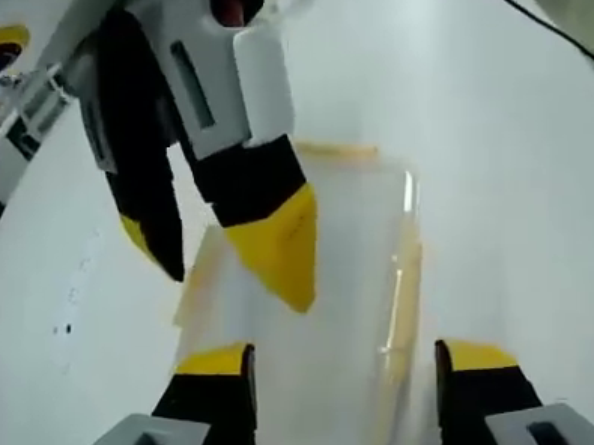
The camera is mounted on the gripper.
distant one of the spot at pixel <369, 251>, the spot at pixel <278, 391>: the spot at pixel <369, 251>
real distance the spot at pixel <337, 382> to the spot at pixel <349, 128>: 22.0 cm
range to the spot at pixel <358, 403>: 17.0 cm
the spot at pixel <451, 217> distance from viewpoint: 21.1 cm
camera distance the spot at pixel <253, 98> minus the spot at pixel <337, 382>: -10.8 cm
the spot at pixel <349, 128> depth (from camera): 29.1 cm
